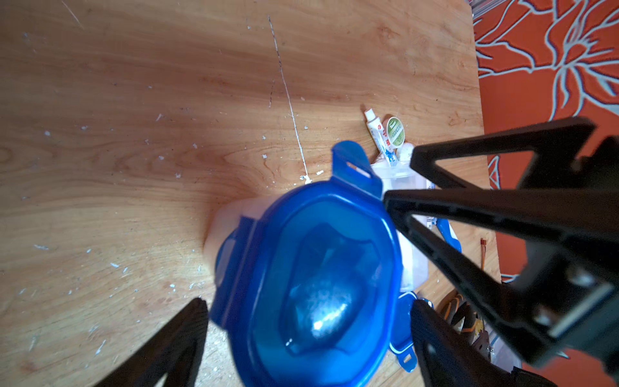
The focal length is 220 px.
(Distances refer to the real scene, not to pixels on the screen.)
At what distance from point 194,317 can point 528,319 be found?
0.13m

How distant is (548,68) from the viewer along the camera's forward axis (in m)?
0.50

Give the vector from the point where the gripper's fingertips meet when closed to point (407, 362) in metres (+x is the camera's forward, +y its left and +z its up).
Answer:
(0.229, -0.142, -0.196)

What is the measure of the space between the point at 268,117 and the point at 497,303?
0.720 feet

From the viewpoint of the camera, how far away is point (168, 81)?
182mm

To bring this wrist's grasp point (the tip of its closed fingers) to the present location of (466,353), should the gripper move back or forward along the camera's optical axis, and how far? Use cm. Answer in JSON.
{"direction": "back", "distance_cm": 2.9}

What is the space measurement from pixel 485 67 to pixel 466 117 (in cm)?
22.8

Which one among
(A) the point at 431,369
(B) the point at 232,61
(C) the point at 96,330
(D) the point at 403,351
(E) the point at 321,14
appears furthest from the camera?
(D) the point at 403,351

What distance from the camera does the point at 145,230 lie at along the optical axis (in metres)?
0.17

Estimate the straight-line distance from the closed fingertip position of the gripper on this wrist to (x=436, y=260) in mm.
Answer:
70

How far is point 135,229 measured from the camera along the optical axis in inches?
6.52

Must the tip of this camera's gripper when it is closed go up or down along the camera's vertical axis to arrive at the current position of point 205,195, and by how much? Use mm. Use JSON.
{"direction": "up", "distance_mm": 44}

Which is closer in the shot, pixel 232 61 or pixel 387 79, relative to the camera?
pixel 232 61

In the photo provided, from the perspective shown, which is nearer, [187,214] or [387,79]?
[187,214]

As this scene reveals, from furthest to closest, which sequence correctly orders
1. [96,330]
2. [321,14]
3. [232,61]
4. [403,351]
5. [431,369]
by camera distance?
[403,351] → [321,14] → [232,61] → [96,330] → [431,369]

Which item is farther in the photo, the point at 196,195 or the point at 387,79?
the point at 387,79

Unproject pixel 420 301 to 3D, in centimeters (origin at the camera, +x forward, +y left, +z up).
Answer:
(9.2, -4.6, -4.5)

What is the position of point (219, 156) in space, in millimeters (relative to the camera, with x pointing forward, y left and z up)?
(201, 87, 27)

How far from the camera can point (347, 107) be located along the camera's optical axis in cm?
29.3

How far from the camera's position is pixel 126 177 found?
0.539 feet

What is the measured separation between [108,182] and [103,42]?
3.84 inches

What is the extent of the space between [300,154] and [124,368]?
21.0 centimetres

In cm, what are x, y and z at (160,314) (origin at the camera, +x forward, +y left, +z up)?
(17.1, 12.0, -9.4)

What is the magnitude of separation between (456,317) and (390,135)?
0.33 meters

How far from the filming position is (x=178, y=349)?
78 mm

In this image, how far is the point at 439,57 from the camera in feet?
1.44

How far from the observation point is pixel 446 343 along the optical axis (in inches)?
2.84
